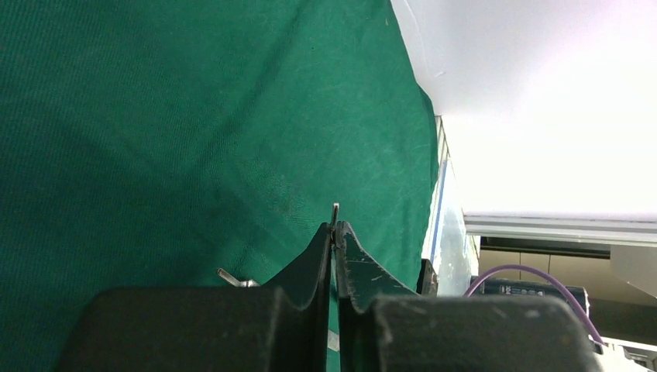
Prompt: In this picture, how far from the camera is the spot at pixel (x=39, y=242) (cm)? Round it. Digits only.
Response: 8

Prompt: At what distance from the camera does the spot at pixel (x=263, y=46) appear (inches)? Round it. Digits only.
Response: 6

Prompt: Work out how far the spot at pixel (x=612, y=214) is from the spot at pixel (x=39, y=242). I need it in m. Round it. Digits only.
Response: 0.74

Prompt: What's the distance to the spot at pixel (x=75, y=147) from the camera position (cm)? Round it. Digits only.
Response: 9

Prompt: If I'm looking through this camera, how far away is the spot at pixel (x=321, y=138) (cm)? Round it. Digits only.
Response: 19

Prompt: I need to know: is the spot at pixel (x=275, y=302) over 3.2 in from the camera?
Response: Nope.

